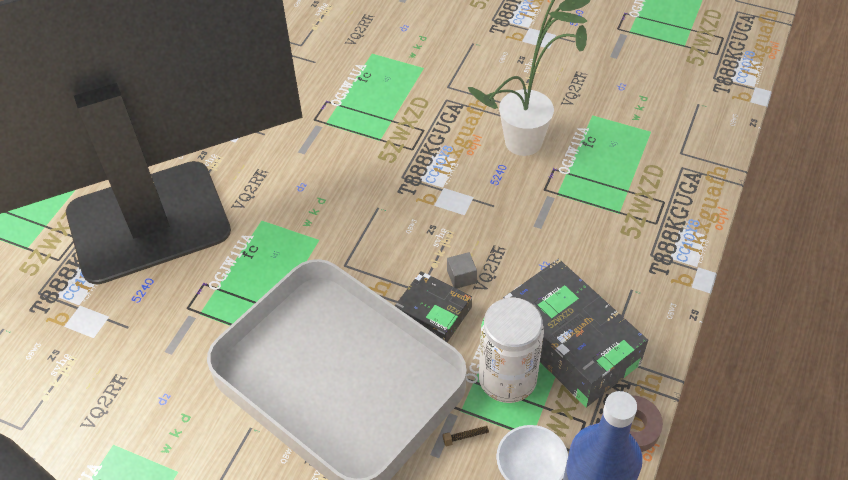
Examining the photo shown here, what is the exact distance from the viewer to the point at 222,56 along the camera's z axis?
1.287 meters

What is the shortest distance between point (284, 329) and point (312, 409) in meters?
0.131

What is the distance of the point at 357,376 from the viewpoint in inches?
51.18

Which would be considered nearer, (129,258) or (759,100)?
(129,258)

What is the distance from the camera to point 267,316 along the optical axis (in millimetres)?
1360

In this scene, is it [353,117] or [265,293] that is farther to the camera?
[353,117]

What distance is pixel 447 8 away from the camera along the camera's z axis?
174.6 cm

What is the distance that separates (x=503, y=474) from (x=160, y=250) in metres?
0.596

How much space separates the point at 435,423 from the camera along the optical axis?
1.243 m

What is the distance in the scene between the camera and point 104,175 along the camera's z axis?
135.8 centimetres

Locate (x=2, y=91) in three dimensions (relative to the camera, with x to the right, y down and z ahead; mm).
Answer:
(-512, -180, 1190)

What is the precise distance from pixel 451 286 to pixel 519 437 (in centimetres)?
23.4

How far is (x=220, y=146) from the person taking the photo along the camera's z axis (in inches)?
61.32

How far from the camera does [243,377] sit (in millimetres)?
1303

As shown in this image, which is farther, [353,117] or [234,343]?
[353,117]

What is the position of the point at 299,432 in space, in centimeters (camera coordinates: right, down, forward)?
(-15.9, 24.6, 125.3)

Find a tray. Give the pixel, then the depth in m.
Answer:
[338,373], 1.303 m

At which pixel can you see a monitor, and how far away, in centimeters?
[135,115], 130.1 centimeters

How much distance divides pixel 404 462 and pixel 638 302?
40.0 centimetres
